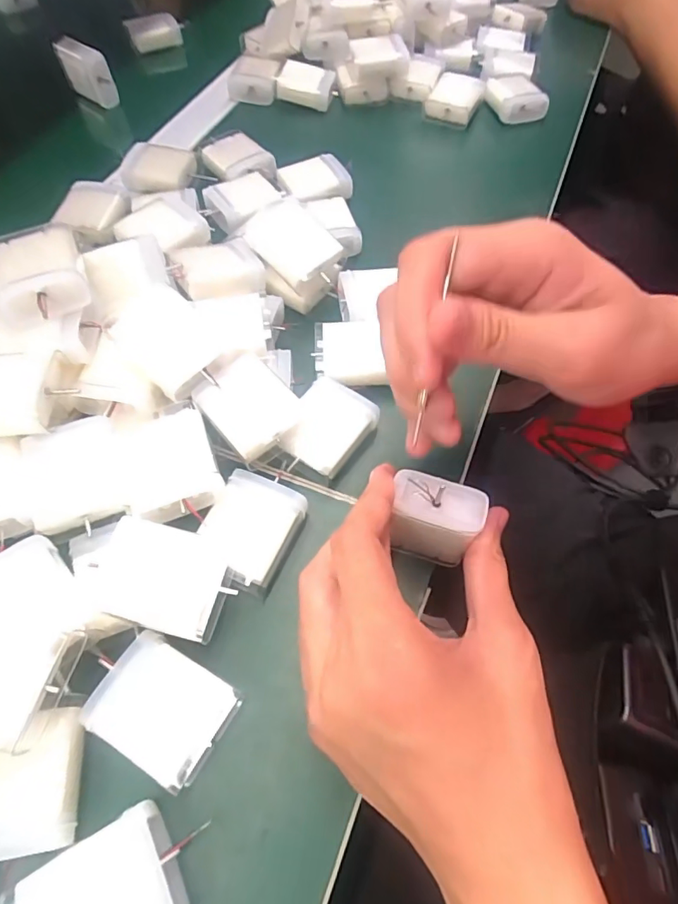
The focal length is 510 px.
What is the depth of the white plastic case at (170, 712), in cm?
21.0
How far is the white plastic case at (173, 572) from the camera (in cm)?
21.5
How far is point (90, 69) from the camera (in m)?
0.461
